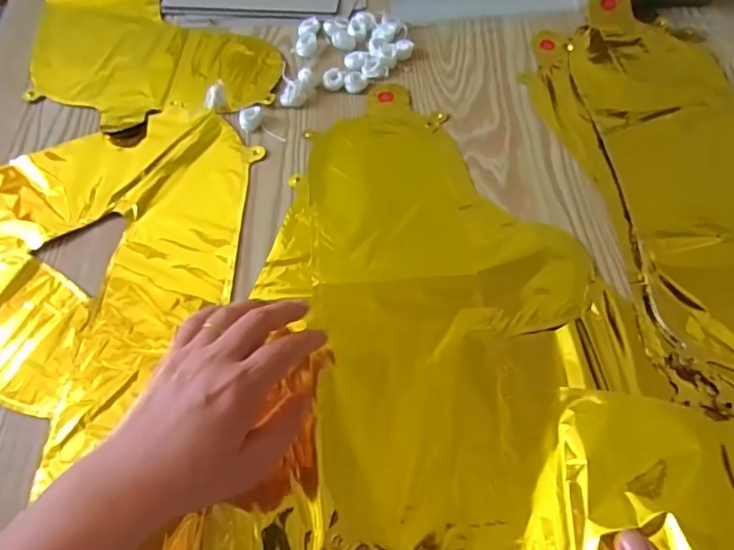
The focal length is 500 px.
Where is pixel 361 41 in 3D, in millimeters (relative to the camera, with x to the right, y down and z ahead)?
(-6, -245, 524)

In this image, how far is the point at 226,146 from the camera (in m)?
0.462

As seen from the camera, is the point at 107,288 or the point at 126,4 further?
the point at 126,4

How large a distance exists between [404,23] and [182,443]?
0.469m

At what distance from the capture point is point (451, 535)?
0.297 metres

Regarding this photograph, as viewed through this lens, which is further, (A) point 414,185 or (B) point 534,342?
(A) point 414,185

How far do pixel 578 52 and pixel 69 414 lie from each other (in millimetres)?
556

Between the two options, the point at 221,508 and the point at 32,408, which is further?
the point at 32,408

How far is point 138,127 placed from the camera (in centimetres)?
48.0

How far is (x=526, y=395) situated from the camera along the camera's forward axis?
0.334m

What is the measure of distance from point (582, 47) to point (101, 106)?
487 mm

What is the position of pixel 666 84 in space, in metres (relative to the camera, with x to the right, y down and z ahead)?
(0.284, -0.181, 0.474)

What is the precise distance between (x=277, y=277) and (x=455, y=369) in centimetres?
15.3

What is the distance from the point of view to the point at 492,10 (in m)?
0.557

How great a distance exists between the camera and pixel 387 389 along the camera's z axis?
34.3 cm

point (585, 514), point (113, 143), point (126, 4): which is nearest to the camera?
point (585, 514)

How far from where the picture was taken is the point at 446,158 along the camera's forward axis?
44.4 centimetres

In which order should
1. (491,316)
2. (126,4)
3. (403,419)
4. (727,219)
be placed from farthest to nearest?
1. (126,4)
2. (727,219)
3. (491,316)
4. (403,419)

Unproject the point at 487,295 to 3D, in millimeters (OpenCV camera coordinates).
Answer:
(90, 15, 377)

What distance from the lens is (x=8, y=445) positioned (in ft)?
1.094

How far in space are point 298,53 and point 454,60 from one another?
0.161 meters

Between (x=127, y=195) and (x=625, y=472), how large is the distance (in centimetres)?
42.8

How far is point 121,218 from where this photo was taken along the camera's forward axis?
0.423m
